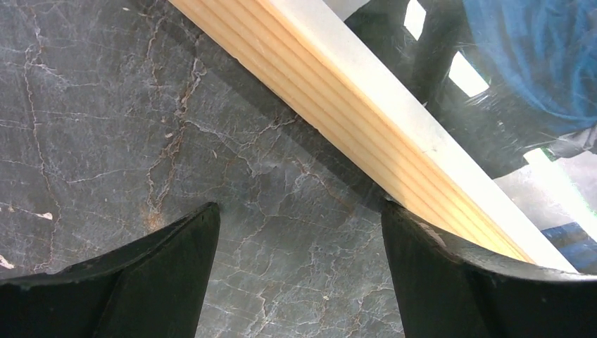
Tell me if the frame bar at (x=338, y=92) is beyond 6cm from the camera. yes
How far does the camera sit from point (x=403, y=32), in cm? approximately 11.7cm
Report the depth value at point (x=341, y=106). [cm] approximately 11.6cm
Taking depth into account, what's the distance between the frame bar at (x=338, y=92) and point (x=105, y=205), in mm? approximately 130mm
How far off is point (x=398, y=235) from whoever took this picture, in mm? approximately 121mm
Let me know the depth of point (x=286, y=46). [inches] approximately 4.2in
